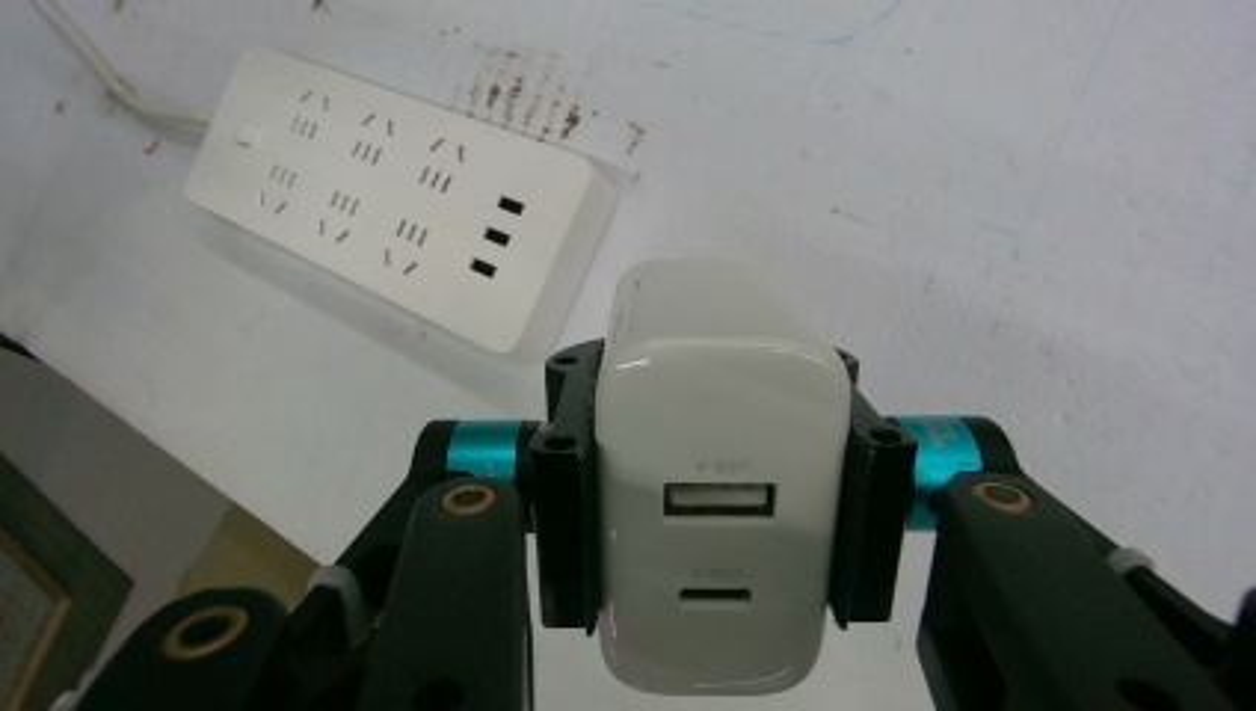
Operator: What's the grasp width for the strip at pixel (x=401, y=191)?
Robot: The strip at pixel (x=401, y=191): about 8.9 centimetres.
Operator: From the camera's point of view, is the white USB charger at pixel (x=724, y=525) or the strip at pixel (x=401, y=191) farther away?
Robot: The strip, it's more distant.
